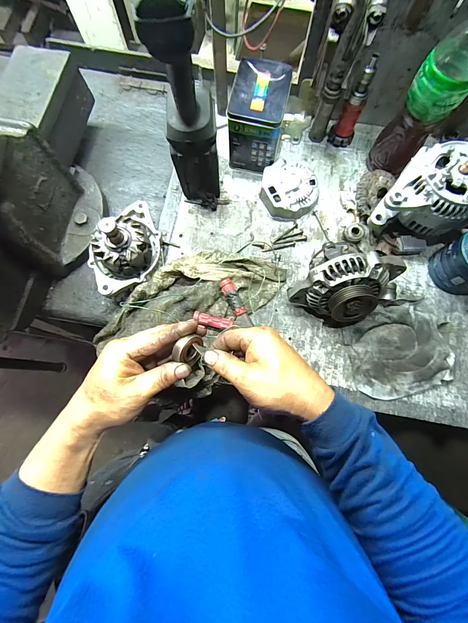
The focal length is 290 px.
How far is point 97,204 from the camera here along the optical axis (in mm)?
564

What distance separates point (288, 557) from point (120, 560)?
0.12 meters

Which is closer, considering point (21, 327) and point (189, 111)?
point (189, 111)

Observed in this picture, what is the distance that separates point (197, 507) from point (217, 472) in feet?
0.11

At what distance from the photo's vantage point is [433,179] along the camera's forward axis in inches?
17.14

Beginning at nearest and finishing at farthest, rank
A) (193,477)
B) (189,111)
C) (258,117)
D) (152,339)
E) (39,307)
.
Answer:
1. (193,477)
2. (152,339)
3. (189,111)
4. (258,117)
5. (39,307)

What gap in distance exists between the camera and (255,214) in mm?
569

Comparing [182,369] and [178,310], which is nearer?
[182,369]

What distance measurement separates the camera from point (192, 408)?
49.76 inches

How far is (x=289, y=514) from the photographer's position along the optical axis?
9.70 inches

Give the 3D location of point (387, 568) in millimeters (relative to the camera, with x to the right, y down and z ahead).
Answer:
(145, 244, 273)

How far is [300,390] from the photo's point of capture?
27.6cm

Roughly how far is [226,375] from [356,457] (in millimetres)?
143

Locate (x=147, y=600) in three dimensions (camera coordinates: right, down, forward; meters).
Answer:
(-0.054, 0.182, 0.181)

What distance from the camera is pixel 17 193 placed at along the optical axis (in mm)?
433

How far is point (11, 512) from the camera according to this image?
10.66 inches

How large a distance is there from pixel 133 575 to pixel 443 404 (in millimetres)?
515

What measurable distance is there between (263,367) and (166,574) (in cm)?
16.9

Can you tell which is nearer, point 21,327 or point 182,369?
point 182,369

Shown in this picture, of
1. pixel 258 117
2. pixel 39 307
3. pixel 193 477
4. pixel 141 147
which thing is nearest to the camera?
pixel 193 477

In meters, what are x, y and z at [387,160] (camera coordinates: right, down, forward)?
(0.290, -0.284, 0.544)

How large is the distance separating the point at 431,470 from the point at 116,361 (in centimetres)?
162.3

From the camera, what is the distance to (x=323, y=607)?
18.0 cm
